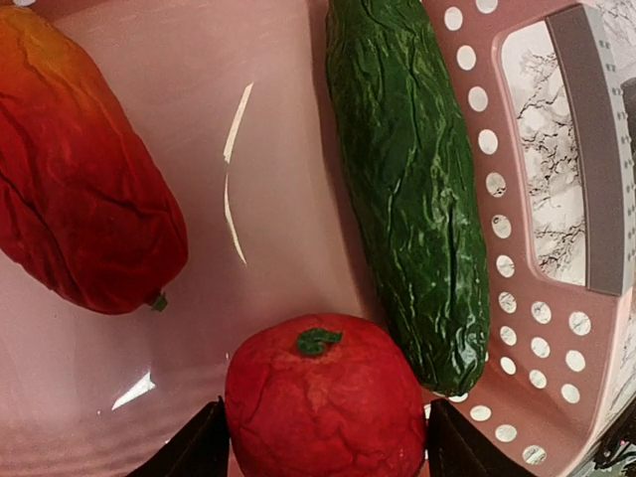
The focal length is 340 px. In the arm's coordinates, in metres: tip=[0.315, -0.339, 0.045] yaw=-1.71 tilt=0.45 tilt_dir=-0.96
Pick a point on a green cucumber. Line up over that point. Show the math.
Green cucumber: at (407, 199)
Spot straight below the gripper: (327, 419)
Gap right in the picture: about 0.026 m
Gap up in the picture: about 0.065 m
Picture right, in the arm's axes = (cos(yaw), sin(yaw)) = (cos(-1.71), sin(-1.71)) = (-0.139, -0.990)
Picture up, in the arm's axes = (-sin(yaw), cos(yaw)) = (0.990, -0.139)
Move = gap right * picture right + gap up * picture up = 0.026 * (-0.139, -0.990) + 0.065 * (0.990, -0.139) = (0.061, -0.035) m
Target = tip + move = (0.315, -0.339) + (0.061, -0.035) = (0.376, -0.374) m
Length of the move = sqrt(0.061^2 + (-0.035)^2) = 0.070 m
Lined up before moving (within 0.02 m)? 0.070 >= 0.02, so no
